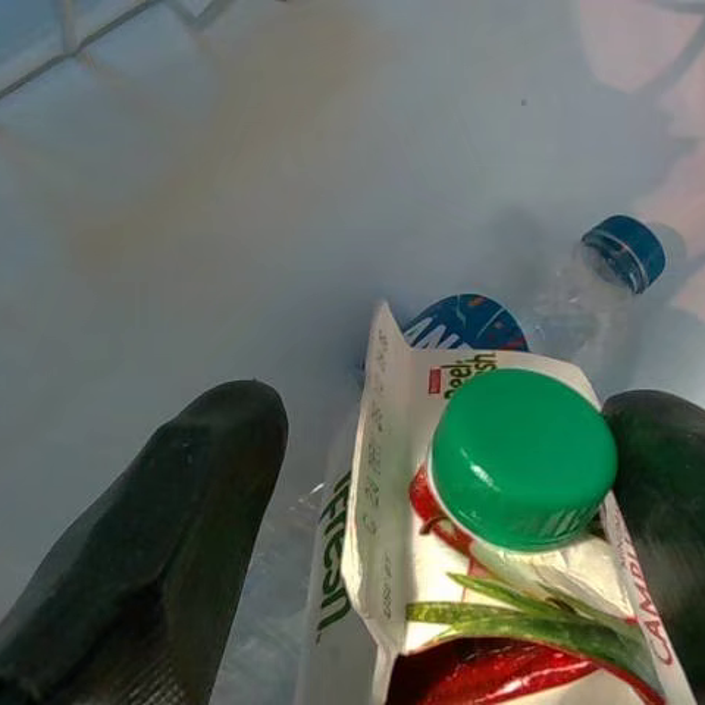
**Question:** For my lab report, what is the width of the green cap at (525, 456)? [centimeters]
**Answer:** 2.5 cm

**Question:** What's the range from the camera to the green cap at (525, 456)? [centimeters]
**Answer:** 8.4 cm

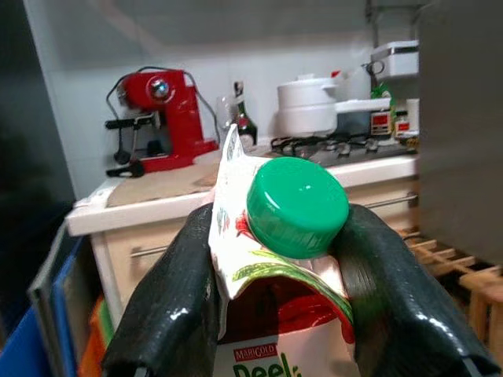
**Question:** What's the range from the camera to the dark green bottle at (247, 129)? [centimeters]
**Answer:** 108.1 cm

